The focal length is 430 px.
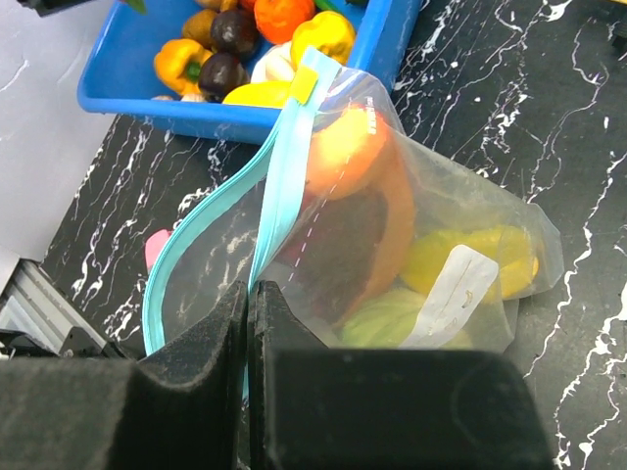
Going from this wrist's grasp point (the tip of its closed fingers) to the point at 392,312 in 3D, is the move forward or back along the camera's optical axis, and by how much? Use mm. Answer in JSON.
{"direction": "forward", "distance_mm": 68}

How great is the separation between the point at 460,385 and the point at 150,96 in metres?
0.625

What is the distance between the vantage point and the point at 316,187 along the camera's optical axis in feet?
0.536

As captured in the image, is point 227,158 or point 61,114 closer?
point 227,158

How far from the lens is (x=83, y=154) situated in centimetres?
67.4

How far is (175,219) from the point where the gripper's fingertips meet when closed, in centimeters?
42.7

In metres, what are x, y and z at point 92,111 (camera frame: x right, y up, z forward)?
(-0.265, 0.149, 0.486)

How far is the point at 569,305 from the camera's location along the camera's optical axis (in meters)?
0.332

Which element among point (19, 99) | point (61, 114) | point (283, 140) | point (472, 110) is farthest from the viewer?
point (61, 114)

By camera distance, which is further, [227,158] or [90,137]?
[90,137]

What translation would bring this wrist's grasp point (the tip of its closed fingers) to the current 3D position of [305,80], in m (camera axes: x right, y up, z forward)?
(0.019, 0.079, 0.019)

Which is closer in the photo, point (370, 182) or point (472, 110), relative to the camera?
point (370, 182)

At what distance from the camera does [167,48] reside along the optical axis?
0.544 metres

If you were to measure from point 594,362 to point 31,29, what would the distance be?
75.1cm

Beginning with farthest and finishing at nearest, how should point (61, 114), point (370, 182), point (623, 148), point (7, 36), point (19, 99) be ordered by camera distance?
point (61, 114) → point (19, 99) → point (7, 36) → point (623, 148) → point (370, 182)

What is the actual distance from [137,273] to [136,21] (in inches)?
13.26

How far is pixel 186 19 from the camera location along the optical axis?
59.9cm

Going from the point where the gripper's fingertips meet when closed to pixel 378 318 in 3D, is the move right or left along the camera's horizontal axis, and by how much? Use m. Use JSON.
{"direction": "right", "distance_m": 0.053}

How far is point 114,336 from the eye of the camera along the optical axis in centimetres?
53.4

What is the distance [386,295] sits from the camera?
21.1 centimetres

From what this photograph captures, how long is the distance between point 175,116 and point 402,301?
0.300m

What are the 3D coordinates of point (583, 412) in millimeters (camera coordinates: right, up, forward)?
(187, -124, 310)

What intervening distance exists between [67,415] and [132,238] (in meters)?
0.590

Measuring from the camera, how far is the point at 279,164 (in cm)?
15.1

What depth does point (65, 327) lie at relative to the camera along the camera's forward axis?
584 mm

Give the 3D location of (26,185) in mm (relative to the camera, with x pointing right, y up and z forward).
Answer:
(-457, 79, 635)

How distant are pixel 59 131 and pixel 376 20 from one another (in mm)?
551
